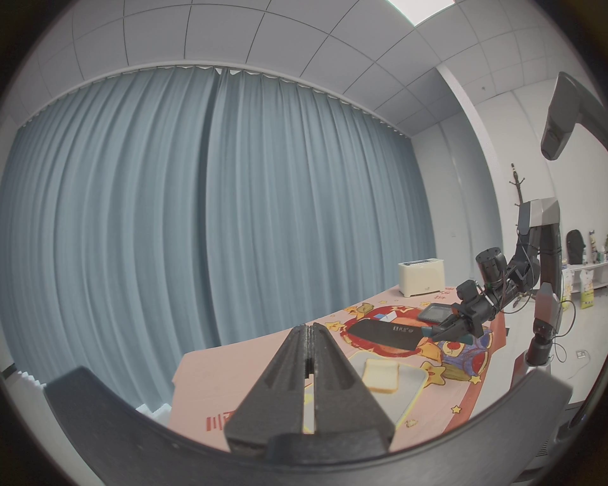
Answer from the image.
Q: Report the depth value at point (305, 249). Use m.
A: 1.240 m
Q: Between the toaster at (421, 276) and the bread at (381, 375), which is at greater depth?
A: the toaster
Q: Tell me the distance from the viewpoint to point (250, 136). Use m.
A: 1.119 m
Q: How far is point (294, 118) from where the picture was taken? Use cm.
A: 132.6 cm
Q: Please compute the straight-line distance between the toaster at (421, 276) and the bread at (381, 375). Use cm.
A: 60.2 cm
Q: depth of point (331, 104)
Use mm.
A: 1594 mm
